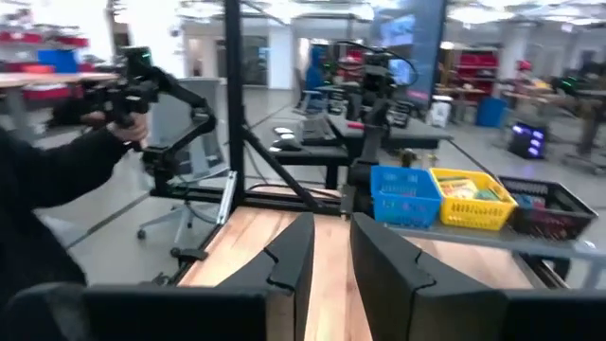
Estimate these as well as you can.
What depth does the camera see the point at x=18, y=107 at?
Estimated at 2.79 m.

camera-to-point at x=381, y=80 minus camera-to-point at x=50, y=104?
That's about -2.84 m.

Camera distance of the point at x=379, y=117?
That's 0.66 m.

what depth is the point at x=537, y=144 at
I'd say 4.28 m.

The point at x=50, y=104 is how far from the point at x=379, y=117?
Just about 4.23 m.

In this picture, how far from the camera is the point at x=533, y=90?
Looks like 4.99 m.

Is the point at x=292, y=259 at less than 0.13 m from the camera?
Yep

